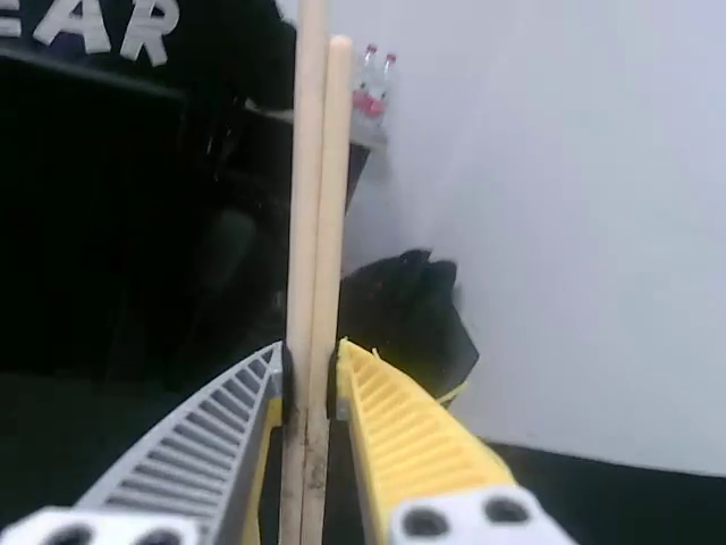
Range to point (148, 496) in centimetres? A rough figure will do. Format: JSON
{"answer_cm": 8}

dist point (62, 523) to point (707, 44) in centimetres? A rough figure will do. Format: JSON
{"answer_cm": 72}

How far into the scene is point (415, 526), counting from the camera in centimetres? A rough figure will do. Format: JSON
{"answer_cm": 8}

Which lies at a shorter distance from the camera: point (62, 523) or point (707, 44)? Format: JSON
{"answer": "point (62, 523)"}

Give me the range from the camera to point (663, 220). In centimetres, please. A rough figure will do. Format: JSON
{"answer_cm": 61}

